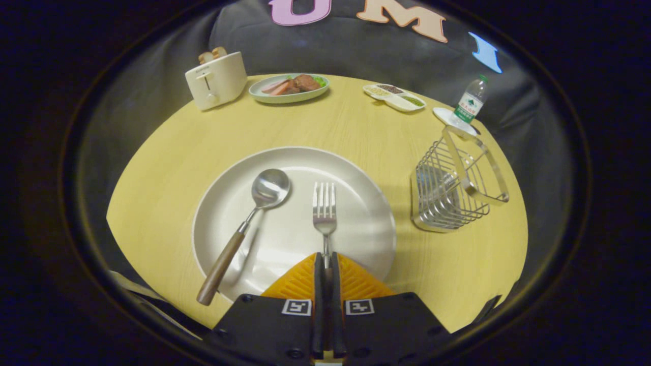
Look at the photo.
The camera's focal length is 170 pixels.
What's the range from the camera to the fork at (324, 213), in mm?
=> It's roughly 181 millimeters from the lens.
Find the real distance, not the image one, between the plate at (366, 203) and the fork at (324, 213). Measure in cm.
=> approx 5.0 centimeters
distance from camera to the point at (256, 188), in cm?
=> It's 18.7 centimeters away.
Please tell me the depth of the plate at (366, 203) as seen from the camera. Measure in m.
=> Looks like 0.188 meters.
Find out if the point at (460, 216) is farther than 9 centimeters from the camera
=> Yes.
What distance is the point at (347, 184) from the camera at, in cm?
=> That's 20.4 centimeters.
